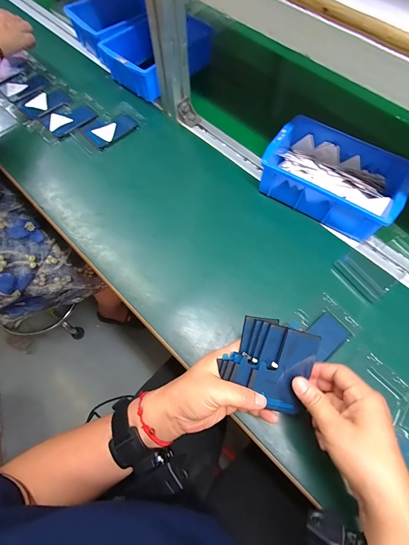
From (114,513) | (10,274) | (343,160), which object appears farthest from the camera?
(10,274)

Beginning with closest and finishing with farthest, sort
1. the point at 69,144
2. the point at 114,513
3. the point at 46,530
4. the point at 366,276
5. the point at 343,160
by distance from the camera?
the point at 46,530, the point at 114,513, the point at 366,276, the point at 343,160, the point at 69,144

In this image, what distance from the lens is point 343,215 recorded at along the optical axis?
1.311 feet

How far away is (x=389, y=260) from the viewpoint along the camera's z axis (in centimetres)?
41.9

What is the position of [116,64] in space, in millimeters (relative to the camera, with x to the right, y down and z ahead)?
(-169, -400, 536)

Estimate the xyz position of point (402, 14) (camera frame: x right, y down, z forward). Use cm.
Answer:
(41.3, -53.8, 58.1)

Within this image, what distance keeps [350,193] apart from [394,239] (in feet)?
0.333

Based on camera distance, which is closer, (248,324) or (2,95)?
(248,324)

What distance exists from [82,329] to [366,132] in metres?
1.116

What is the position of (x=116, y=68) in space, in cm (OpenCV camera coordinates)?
(-17.2, -39.7, 54.2)

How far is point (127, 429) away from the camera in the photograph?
29.3 cm

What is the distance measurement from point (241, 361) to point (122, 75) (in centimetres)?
57.3

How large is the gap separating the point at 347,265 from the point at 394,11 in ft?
1.953

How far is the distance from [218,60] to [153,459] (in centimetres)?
76.3

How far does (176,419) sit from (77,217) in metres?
0.340

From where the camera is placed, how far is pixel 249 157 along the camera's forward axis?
20.03 inches

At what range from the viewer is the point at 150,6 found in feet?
1.259

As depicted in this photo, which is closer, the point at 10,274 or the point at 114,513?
the point at 114,513

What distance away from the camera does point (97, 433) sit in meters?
0.306

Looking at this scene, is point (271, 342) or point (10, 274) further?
point (10, 274)

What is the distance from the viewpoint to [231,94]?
2.287ft

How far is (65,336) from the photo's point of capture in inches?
42.11

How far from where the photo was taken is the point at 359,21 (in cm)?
27.3
